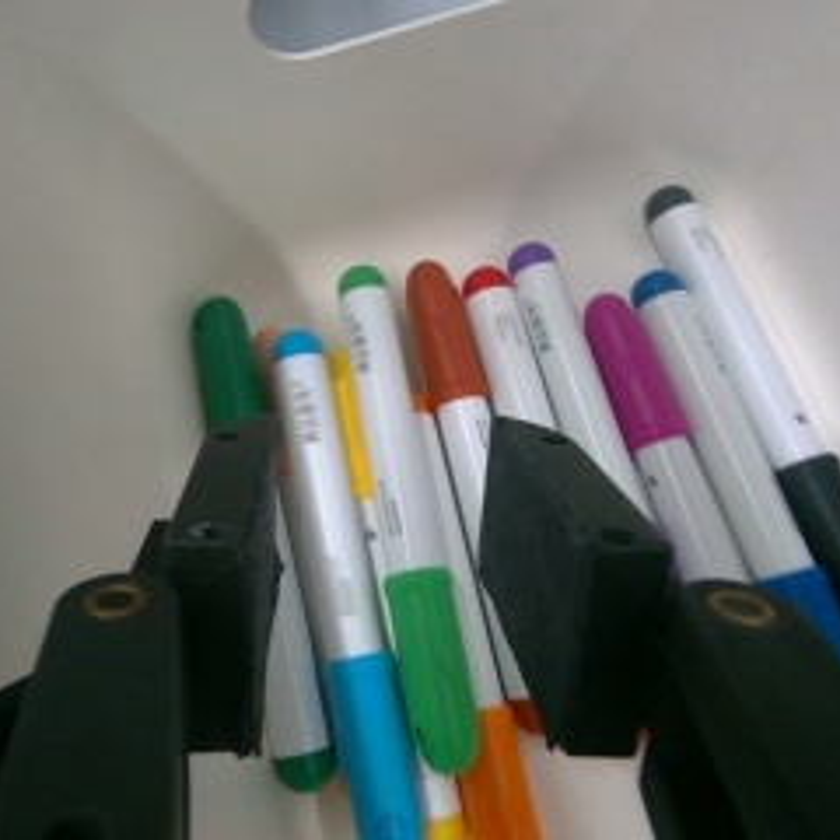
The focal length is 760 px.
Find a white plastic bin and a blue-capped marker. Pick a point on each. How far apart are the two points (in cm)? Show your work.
White plastic bin: pixel (162, 166), depth: about 17.7 cm
Blue-capped marker: pixel (365, 708), depth: about 18.5 cm
Difference across the image: about 13.8 cm
Depth difference = 18.5 - 17.7 = 0.8 cm
Straight-line distance = sqrt(difference across the image^2 + depth difference^2) = sqrt(13.8^2 + 0.8^2) = 13.8 cm
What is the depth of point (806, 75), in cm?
17.9
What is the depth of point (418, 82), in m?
0.183
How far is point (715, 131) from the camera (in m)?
0.208
